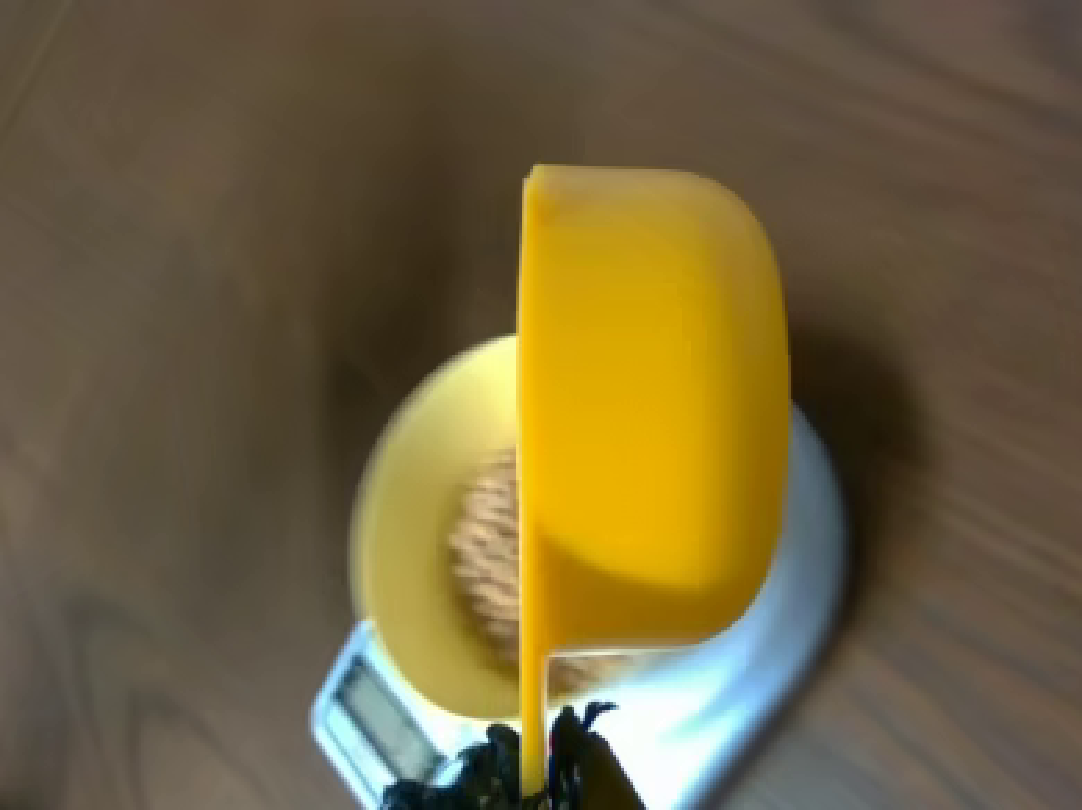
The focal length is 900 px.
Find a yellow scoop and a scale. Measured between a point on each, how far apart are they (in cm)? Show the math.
Yellow scoop: pixel (653, 403), depth ≈ 9.3 cm
Scale: pixel (697, 703), depth ≈ 26.8 cm
Difference in the image plane ≈ 8.2 cm
Depth difference = 26.8 − 9.3 = 17.5 cm
Straight-line distance = √(difference in the image plane² + depth difference²) = √(8.2² + 17.5²) = 19.3 cm
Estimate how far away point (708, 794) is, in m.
0.290
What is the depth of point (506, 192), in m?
0.421
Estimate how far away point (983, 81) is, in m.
0.303
